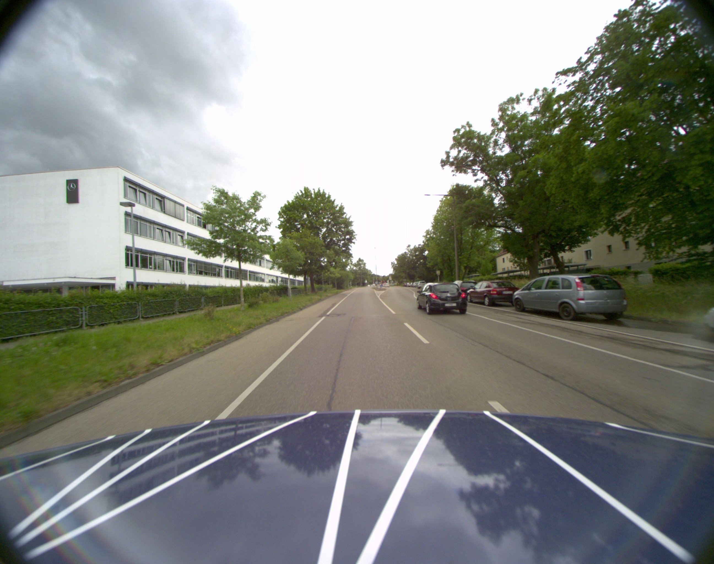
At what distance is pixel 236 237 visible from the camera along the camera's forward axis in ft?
39.1

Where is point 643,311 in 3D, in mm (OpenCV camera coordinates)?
(10161, 950, 8945)

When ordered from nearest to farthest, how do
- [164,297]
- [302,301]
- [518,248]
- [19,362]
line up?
[19,362] < [164,297] < [302,301] < [518,248]

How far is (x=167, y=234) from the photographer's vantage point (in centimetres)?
3407

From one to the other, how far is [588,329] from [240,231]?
1439 cm

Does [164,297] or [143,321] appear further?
[164,297]

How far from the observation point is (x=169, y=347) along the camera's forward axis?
5.99 meters

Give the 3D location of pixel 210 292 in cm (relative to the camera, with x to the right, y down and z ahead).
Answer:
(-1098, 55, 1865)

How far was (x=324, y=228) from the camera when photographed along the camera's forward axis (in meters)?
29.8

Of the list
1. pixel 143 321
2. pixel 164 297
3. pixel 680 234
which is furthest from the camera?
pixel 164 297

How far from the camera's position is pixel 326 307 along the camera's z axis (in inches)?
699

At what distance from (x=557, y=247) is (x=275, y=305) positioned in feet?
101

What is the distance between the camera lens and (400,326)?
9167 mm

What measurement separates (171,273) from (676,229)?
4277 centimetres

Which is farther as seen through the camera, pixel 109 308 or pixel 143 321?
pixel 143 321

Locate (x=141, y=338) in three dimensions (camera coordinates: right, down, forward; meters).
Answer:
(-5.76, 1.43, 6.67)

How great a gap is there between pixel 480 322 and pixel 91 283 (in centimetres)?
3259

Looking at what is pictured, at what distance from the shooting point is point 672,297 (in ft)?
31.0

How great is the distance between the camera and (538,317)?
10118mm

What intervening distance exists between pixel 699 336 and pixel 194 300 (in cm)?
2220

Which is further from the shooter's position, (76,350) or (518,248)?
(518,248)

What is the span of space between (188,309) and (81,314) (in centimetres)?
617

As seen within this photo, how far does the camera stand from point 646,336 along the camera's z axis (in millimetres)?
6654
